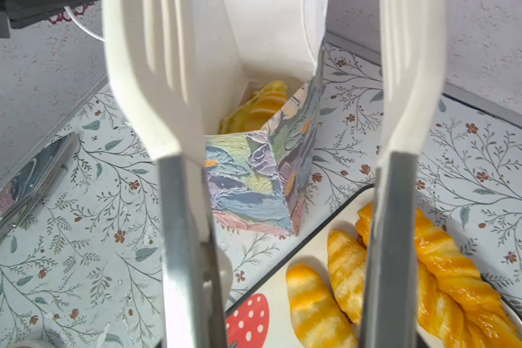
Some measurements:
Suppose you stand behind the camera facing the same way. Which shoulder, right or left, is the long twisted loaf at (461, 301) farther from?
[a] left
[b] right
a
Which side should I shove the long twisted loaf at (461, 301) from, left or right, so it slides out of the frame across the more distant side edge?
[a] left
[b] right
b
